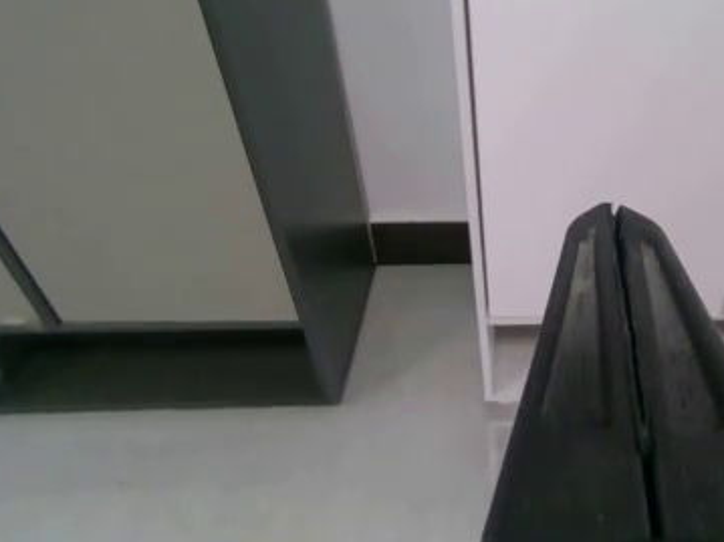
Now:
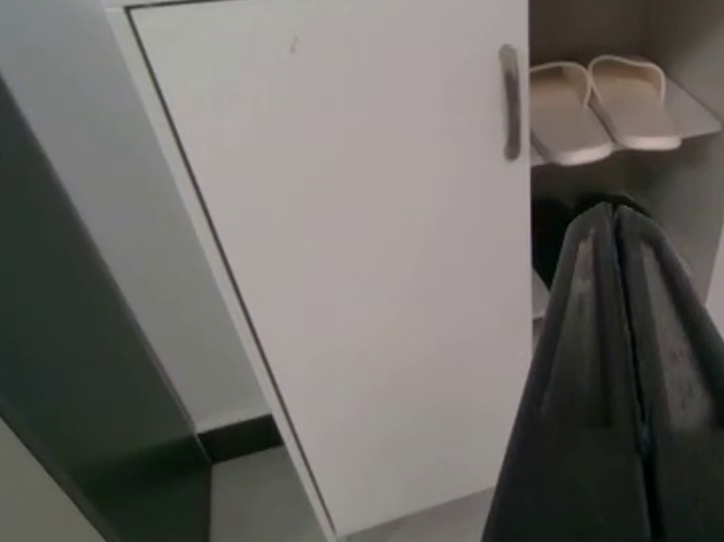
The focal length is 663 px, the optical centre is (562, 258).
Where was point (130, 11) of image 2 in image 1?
out of view
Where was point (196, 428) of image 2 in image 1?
[371, 217]
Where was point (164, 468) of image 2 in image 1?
[337, 226]
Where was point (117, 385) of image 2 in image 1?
[317, 113]
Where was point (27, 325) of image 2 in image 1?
out of view
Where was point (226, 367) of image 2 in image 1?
[415, 157]
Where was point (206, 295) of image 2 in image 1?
[417, 60]
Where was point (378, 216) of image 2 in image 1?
out of view
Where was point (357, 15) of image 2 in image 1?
out of view
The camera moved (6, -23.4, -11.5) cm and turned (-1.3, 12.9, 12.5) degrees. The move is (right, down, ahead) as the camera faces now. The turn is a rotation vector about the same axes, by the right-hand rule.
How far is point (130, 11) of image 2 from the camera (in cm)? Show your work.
Same point in image 1: out of view, so can't triangulate
Depth by eye ~ 39.0 cm
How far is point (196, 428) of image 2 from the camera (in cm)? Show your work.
Same point in image 1: (371, 217)
Lens distortion: small
Without the rotation = (371, 217) rotated by (1.3, -12.9, -12.5) degrees = (189, 261)
Disparity in y = 261 - 428 = -167 px
Pixels from centre = 261 - 258 = 3 px
Depth = (focal length * move down - pixels from centre * move ahead) / disparity = (663 * (-23.4) - 3 * (-11.5)) / (-167) = (-15514.2 - (-34.5)) / (-167) = -15479.7 / (-167) = 92.7 cm
